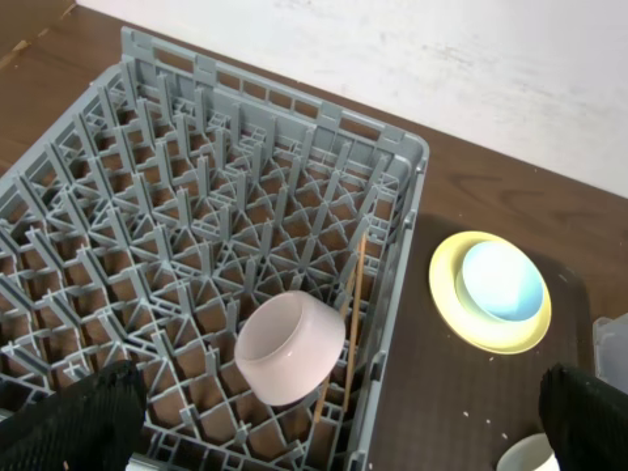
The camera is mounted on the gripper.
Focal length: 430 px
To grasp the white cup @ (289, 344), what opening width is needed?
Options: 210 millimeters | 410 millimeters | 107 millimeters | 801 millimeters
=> 107 millimeters
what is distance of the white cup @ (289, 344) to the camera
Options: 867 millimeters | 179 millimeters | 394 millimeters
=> 394 millimeters
